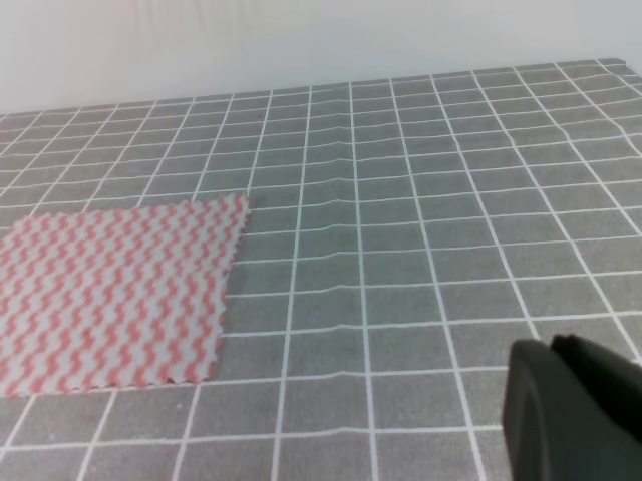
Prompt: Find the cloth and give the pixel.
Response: (135, 291)

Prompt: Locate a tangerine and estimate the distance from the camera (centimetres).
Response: No tangerine in view, so I can't say.

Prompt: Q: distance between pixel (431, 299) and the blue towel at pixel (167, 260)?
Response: I can't answer that: there isn't a blue towel in the photo.

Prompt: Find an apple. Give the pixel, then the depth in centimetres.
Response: I can't answer that: there isn't an apple in the photo.

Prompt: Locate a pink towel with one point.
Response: (110, 296)

